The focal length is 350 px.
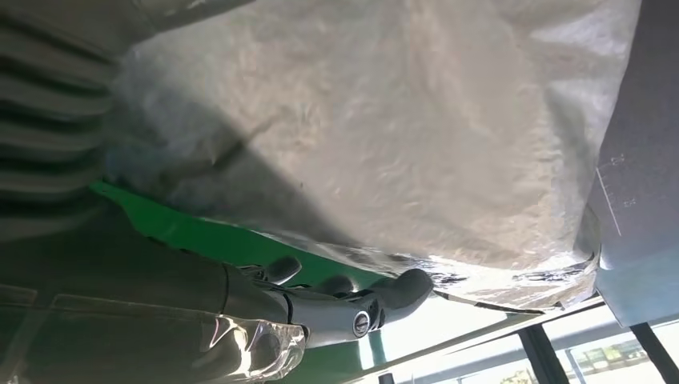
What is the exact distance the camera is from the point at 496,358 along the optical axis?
292.2cm

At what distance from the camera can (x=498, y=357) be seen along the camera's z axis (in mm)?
2912

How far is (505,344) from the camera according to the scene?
2.901 m

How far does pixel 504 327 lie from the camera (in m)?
0.687
